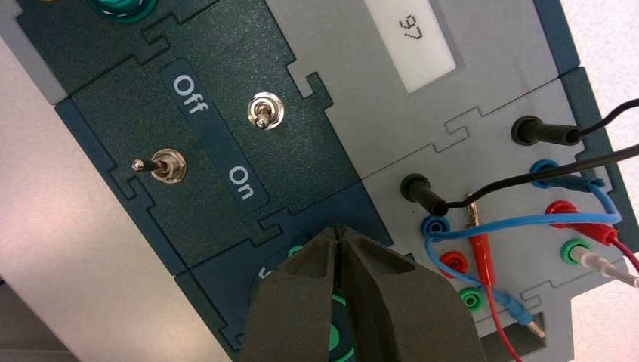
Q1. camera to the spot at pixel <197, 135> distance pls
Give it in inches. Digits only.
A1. 6.0

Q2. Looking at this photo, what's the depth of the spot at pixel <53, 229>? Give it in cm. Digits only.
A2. 25.9

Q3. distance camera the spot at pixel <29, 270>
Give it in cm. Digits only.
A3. 26.9

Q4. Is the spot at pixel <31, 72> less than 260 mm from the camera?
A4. Yes

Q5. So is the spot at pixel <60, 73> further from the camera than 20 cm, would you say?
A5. No

